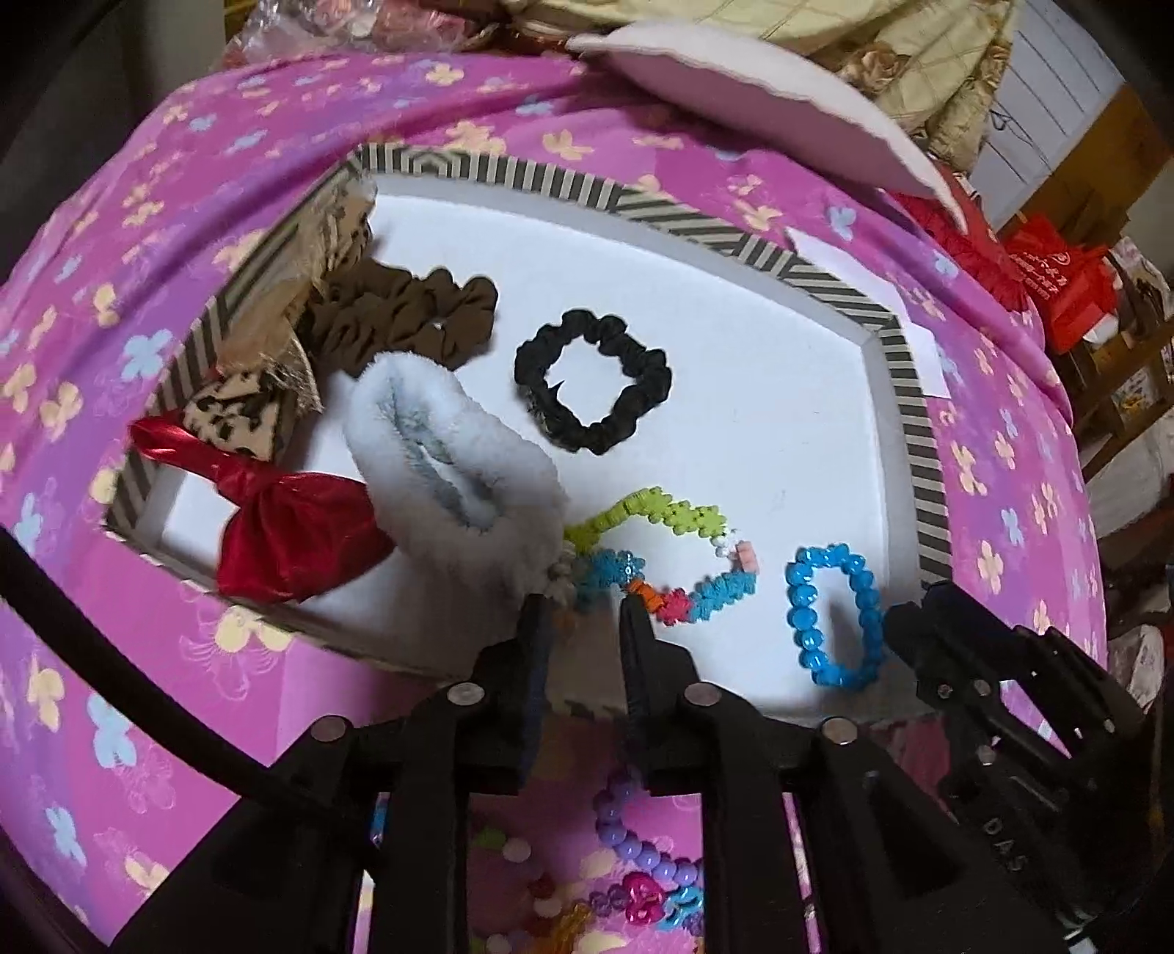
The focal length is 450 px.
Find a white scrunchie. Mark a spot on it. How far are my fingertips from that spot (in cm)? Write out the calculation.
Where the fingertips would meet: at (586, 610), depth ~ 13.1 cm
White scrunchie: at (409, 415), depth ~ 11.9 cm
Forward = object depth - fingertip depth = 11.9 - 13.1 = -1.2 cm
Right of the fingertips ~ -5.0 cm
Down from the fingertips ~ -5.6 cm
Distance = sqrt(forward**2 + right**2 + down**2) = sqrt((-1.2)**2 + (-5.0)**2 + (-5.6)**2) = 7.6 cm
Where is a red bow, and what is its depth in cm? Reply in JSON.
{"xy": [303, 534], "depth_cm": 12.0}
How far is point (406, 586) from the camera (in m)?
0.14
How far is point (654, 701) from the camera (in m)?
0.08
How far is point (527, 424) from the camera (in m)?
0.17
